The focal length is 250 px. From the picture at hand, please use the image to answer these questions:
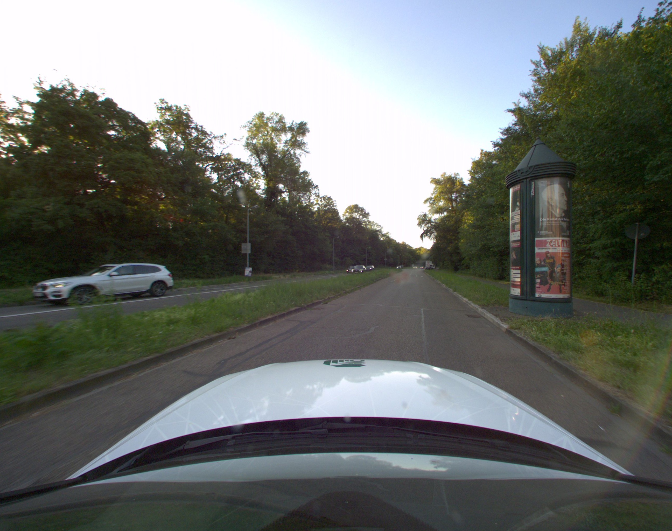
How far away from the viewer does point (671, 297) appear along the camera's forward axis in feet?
27.0

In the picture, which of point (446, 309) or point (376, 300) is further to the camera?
point (376, 300)

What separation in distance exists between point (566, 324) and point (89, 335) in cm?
917

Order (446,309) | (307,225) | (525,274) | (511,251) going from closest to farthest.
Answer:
(525,274)
(511,251)
(446,309)
(307,225)

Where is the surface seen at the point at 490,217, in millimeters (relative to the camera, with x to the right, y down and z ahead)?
(12379, -3767, 20793)

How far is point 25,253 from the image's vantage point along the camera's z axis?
1645 centimetres

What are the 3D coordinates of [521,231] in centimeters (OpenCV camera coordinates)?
(552, -99, 769)

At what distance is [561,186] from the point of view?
720cm

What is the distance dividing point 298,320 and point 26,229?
859 inches

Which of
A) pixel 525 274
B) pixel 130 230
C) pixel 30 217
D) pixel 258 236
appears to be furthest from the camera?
pixel 258 236

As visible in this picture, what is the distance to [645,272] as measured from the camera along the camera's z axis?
31.0 ft

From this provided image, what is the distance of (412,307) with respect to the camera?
9.72m

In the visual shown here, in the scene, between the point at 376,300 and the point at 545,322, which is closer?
the point at 545,322

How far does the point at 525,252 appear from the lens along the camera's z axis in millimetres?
7532

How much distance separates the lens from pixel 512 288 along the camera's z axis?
8045 millimetres

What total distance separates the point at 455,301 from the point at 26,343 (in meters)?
12.2

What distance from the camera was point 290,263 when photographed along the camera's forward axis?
41136 mm

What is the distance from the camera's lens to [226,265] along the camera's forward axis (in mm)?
28414

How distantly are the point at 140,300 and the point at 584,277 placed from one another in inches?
806

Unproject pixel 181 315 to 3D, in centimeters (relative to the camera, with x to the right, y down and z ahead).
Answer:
(-362, 115, 571)

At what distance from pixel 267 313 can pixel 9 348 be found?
459cm

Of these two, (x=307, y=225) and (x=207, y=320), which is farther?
(x=307, y=225)

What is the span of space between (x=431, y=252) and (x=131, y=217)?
50.0m
